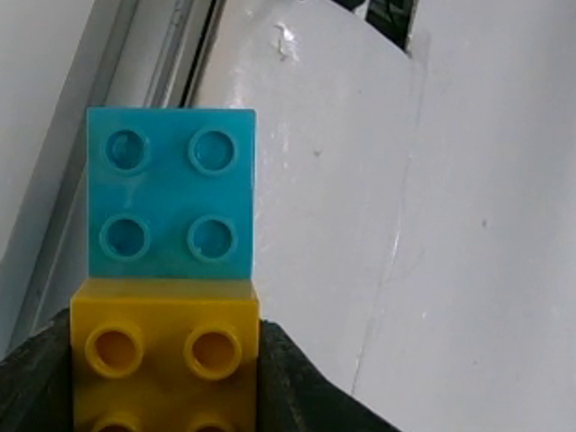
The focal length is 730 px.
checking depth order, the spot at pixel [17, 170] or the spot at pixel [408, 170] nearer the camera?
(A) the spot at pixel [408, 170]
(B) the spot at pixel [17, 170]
B
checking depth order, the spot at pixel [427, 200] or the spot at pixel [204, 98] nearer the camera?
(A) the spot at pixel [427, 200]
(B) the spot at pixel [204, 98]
B
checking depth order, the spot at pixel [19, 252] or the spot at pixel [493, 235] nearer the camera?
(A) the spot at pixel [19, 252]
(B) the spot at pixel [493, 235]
A
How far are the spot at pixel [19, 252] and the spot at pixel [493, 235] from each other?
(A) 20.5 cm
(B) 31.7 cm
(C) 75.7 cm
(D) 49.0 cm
B
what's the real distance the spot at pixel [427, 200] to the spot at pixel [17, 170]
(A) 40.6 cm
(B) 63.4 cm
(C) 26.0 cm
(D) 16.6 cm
C
